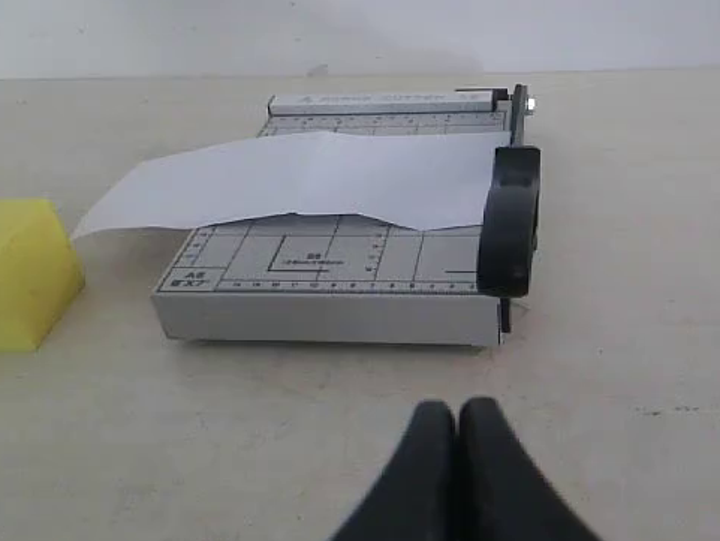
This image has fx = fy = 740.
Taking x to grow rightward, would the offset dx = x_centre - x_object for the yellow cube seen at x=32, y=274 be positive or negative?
positive
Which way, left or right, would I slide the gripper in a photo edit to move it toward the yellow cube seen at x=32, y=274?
left
